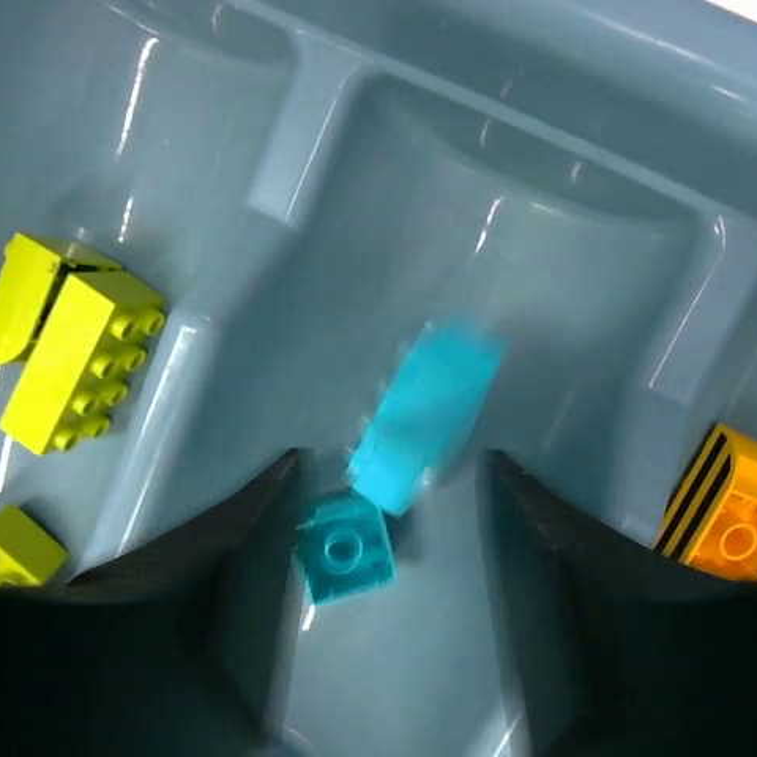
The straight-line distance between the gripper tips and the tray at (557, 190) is 10.5 cm.
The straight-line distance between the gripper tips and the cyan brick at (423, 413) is 4.0 cm.
